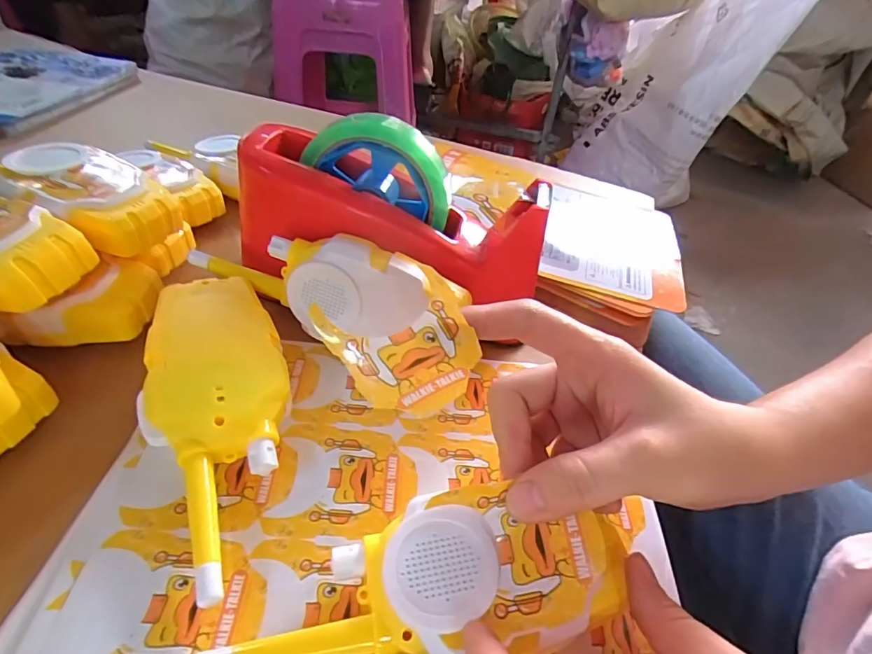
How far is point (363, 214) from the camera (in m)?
0.268
